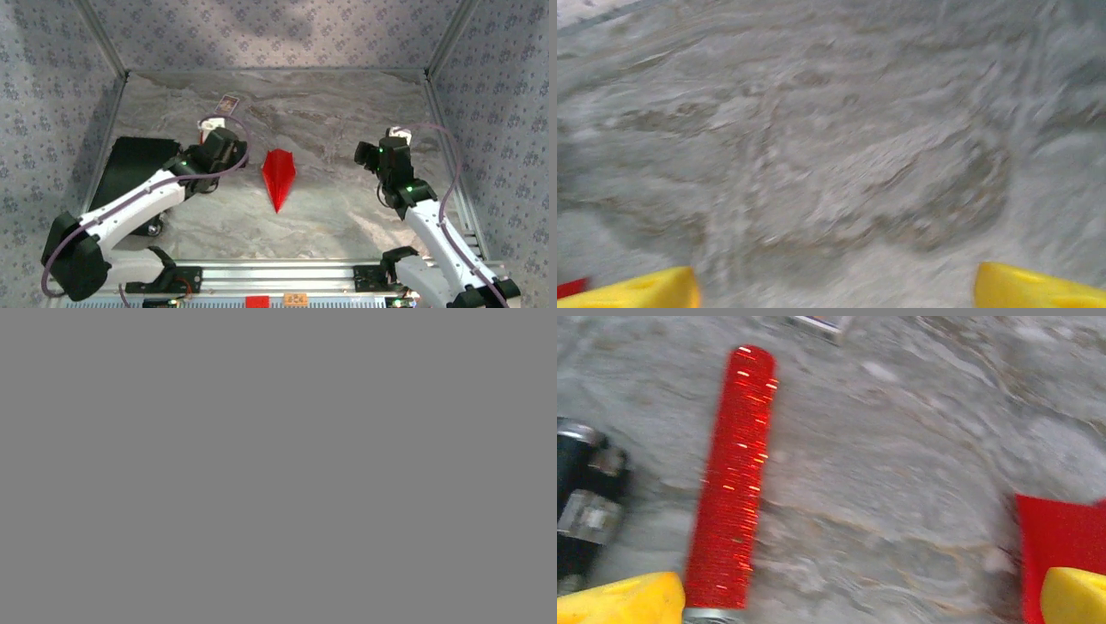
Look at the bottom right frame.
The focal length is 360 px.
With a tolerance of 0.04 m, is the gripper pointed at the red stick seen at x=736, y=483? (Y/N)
N.

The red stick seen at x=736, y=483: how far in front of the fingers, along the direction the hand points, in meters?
~0.132 m.

